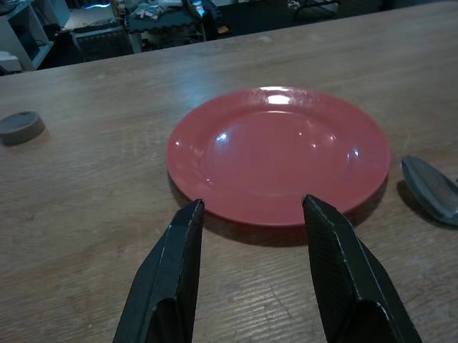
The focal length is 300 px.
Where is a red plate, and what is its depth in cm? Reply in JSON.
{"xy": [252, 150], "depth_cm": 29.7}
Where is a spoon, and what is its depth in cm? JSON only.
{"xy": [430, 186], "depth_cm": 23.0}
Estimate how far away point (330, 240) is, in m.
0.080
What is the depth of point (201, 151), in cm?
29.6
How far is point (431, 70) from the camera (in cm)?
41.4
